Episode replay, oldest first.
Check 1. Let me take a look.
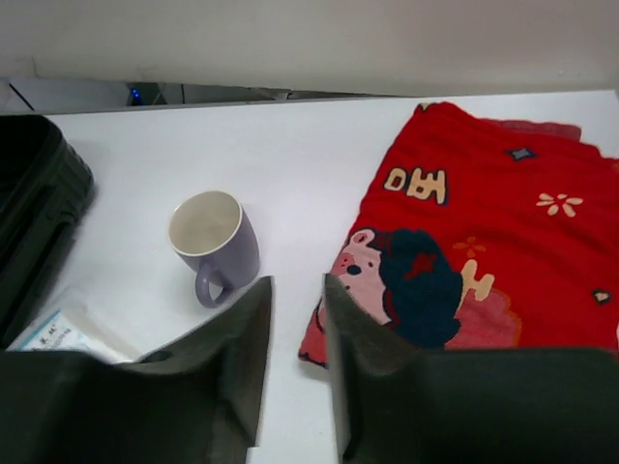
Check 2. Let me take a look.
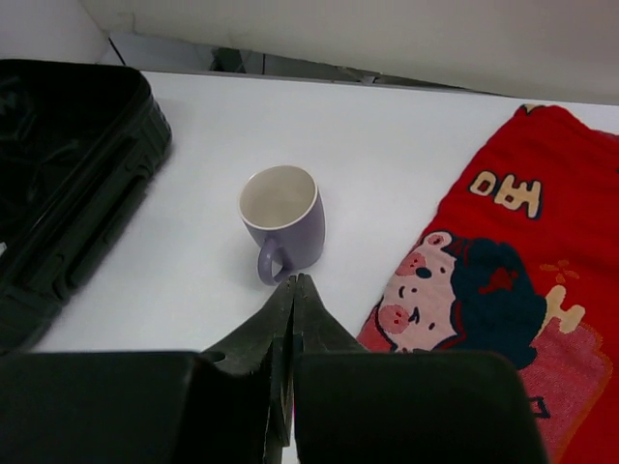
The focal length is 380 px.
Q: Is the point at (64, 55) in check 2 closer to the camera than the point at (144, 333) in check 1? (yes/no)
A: no
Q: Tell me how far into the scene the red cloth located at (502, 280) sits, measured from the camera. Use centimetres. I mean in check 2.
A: 36.0 centimeters
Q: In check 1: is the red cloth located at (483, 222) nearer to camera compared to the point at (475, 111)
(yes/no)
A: yes
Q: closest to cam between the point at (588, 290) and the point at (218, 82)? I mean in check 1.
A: the point at (588, 290)
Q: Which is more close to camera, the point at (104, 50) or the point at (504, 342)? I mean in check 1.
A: the point at (504, 342)
